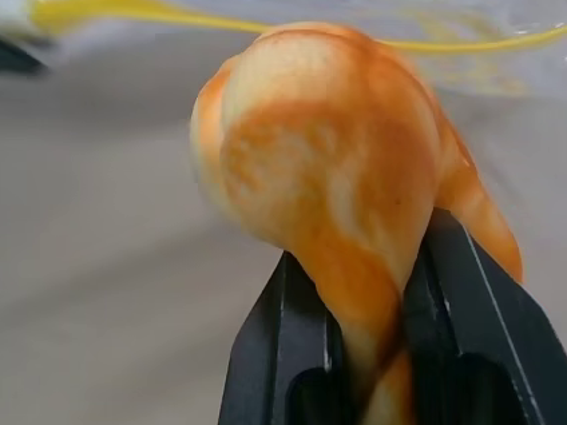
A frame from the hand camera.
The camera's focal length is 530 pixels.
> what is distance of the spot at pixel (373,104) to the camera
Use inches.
2.5 inches
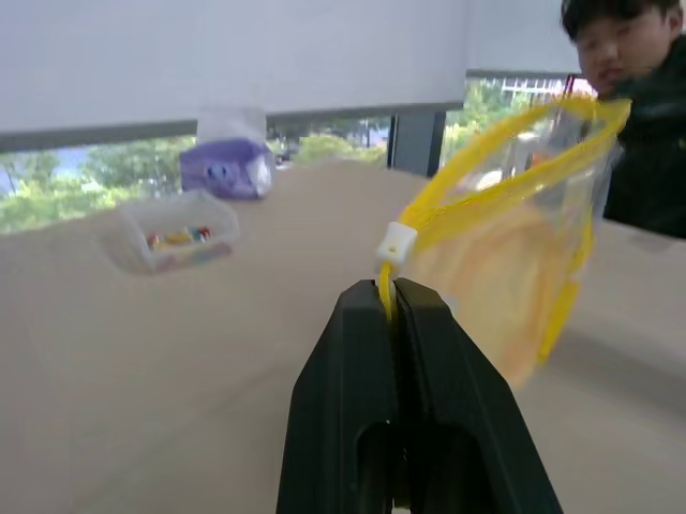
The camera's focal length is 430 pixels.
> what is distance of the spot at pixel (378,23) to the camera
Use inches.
34.2 inches
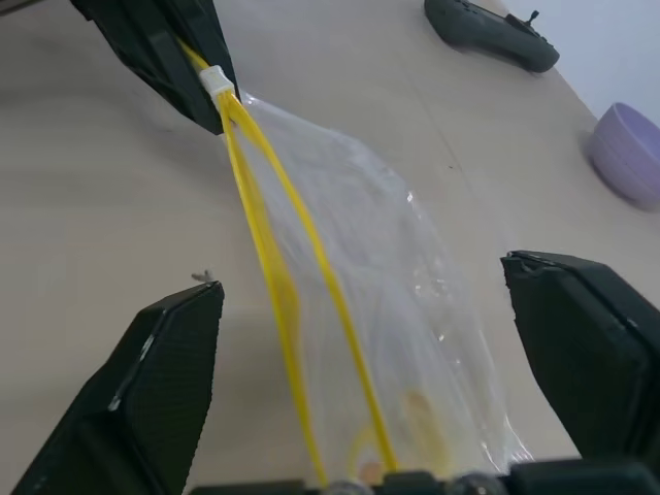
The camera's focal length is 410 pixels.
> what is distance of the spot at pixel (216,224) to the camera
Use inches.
7.0 inches
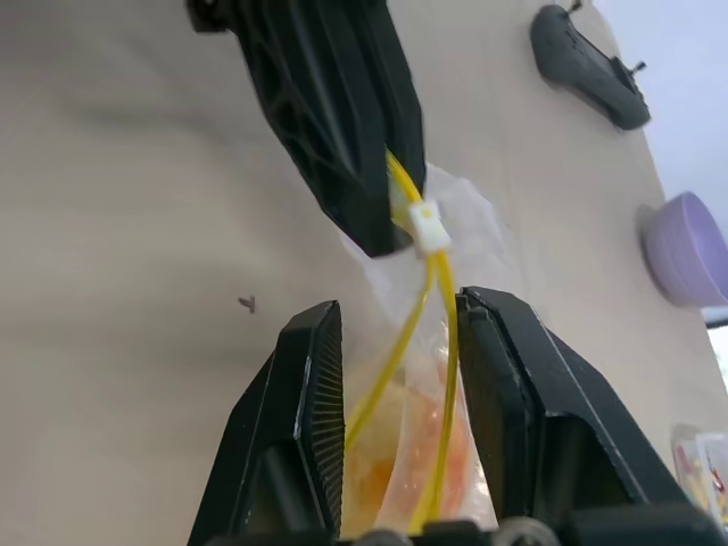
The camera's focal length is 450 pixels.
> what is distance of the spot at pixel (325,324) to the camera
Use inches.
3.3 inches
